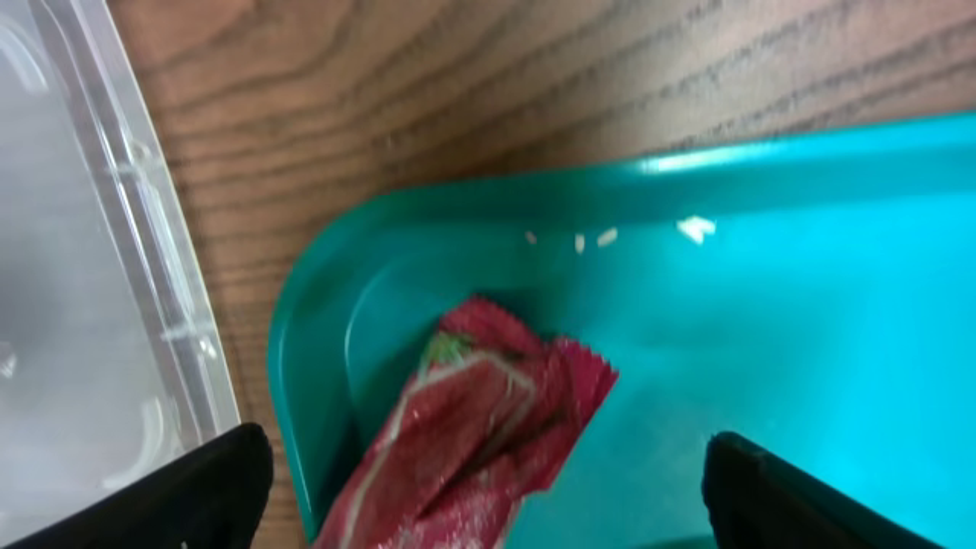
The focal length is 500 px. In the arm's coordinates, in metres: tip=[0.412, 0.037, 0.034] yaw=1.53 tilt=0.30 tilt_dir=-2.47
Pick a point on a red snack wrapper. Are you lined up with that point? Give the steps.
Red snack wrapper: at (507, 391)
Spot straight below the gripper: (501, 405)
Error right in the picture: about 0.001 m
Error up in the picture: about 0.002 m
Picture right, in the arm's axes = (cos(yaw), sin(yaw)) = (cos(1.53), sin(1.53)) = (0.041, 0.999)
Picture up, in the arm's axes = (-sin(yaw), cos(yaw)) = (-0.999, 0.041)
Move = error right * picture right + error up * picture up = 0.001 * (0.041, 0.999) + 0.002 * (-0.999, 0.041) = (-0.002, 0.001) m
New position = tip + move = (0.412, 0.037) + (-0.002, 0.001) = (0.410, 0.038) m
Length of the move = sqrt((-0.002)^2 + 0.001^2) = 0.002 m
Lined up (within 0.02 m)? 0.002 < 0.02, so yes
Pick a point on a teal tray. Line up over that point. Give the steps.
Teal tray: at (781, 325)
Spot straight below the gripper: (501, 405)
Error right in the picture: about 0.062 m
Error up in the picture: about 0.018 m
Picture right, in the arm's axes = (cos(yaw), sin(yaw)) = (cos(1.53), sin(1.53)) = (0.041, 0.999)
Picture up, in the arm's axes = (-sin(yaw), cos(yaw)) = (-0.999, 0.041)
Move = error right * picture right + error up * picture up = 0.062 * (0.041, 0.999) + 0.018 * (-0.999, 0.041) = (-0.015, 0.063) m
New position = tip + move = (0.412, 0.037) + (-0.015, 0.063) = (0.397, 0.100) m
Length of the move = sqrt((-0.015)^2 + 0.063^2) = 0.065 m
Lined up before moving (within 0.02 m)? 0.065 >= 0.02, so no
